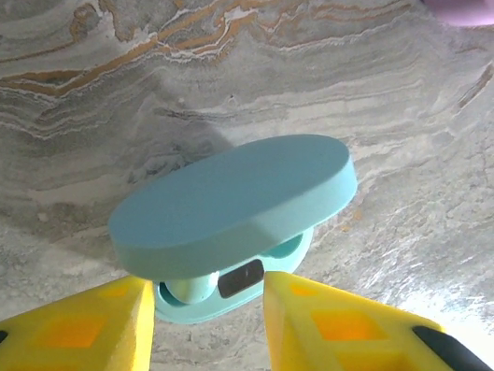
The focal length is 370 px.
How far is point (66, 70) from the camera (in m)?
0.10
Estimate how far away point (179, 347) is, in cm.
13.0
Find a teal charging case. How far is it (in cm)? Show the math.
Position in the image: (232, 217)
Edges: (131, 273), (354, 171)
Size in pixels = sqrt((354 - 131)^2 + (273 - 171)^2) = 245 px
Actual size: about 4.9 cm
Distance = focal length * actual size / size in pixels = 370 * 4.9 / 245 = 7.4 cm
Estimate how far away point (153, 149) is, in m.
0.11
